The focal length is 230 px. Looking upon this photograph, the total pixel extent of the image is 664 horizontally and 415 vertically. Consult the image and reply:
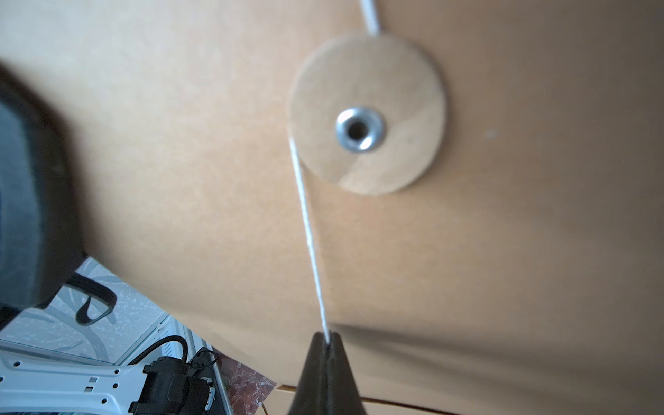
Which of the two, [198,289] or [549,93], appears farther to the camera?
[198,289]

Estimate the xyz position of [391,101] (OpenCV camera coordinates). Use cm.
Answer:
(1.0, -1.5, 3.6)

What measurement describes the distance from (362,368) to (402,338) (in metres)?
0.044

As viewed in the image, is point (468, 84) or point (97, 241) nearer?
point (468, 84)

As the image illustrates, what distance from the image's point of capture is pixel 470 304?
2.40 inches

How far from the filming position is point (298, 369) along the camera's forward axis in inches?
5.99

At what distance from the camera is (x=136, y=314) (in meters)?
0.654

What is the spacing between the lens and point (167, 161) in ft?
0.172

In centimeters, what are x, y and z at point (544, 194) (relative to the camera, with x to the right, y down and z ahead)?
(3.7, -0.2, 3.9)

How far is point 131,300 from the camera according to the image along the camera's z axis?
25.05 inches

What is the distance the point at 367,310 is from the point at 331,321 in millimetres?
19

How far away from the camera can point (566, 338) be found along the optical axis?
63mm

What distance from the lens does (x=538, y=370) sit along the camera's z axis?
0.256 feet

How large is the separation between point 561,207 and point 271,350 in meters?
0.140

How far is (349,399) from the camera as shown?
0.062m

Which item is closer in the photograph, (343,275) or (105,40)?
(105,40)

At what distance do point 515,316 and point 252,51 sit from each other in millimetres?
82

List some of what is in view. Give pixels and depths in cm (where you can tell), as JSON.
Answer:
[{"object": "paper button disc", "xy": [366, 115], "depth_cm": 3.8}, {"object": "white string", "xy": [309, 233]}]
